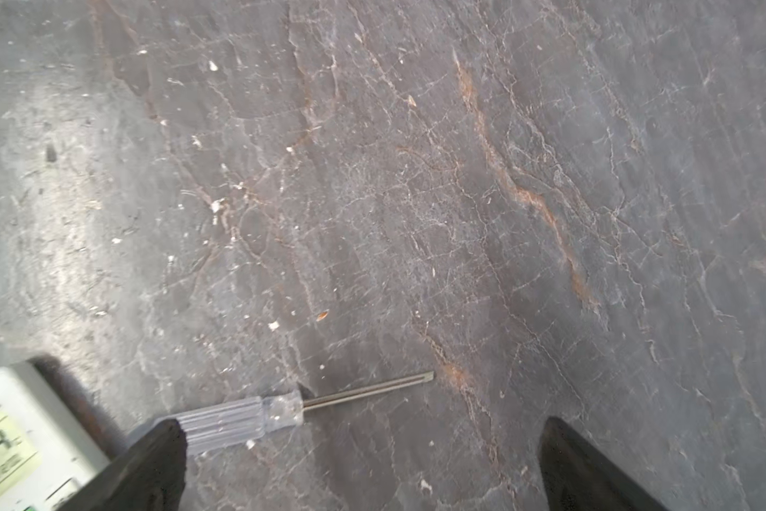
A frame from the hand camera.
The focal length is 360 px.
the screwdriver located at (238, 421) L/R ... left
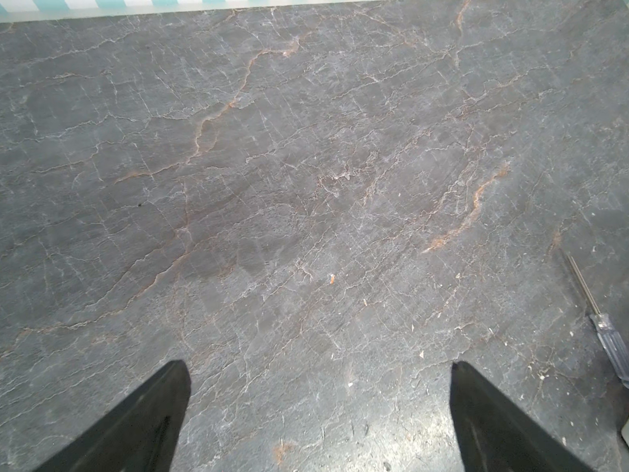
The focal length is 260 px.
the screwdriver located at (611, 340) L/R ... right
